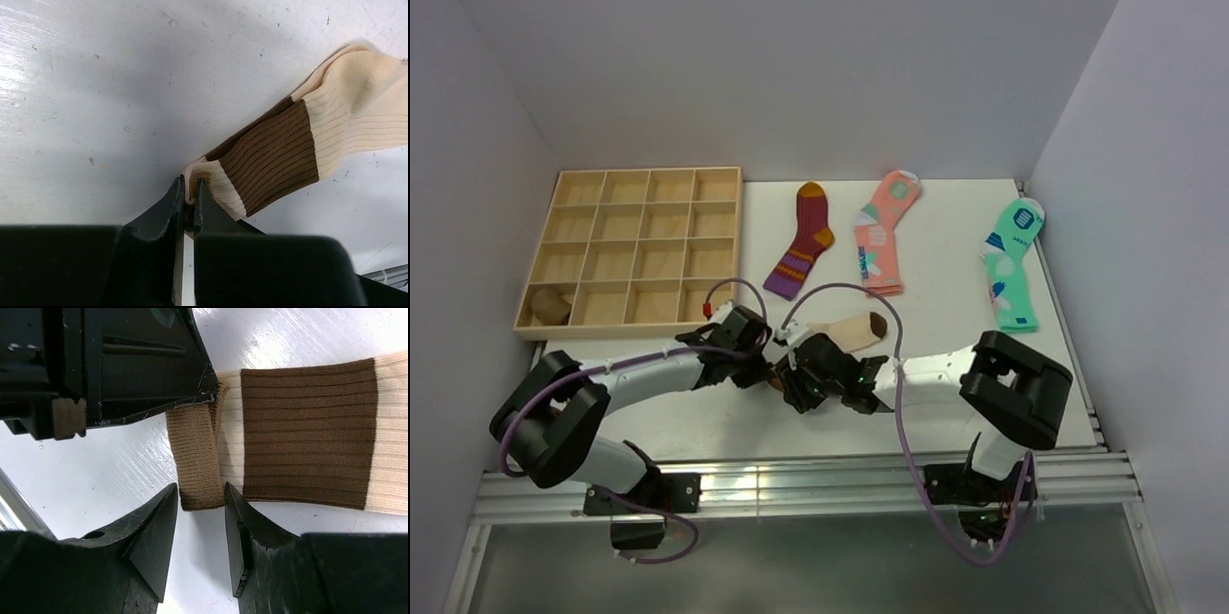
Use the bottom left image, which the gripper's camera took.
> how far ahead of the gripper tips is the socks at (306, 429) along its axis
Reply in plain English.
The along-axis distance from the fingertips to the socks at (306, 429) works out to 1.9 cm.
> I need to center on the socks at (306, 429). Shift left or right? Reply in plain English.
With respect to the fingers, the socks at (306, 429) is located on the right.
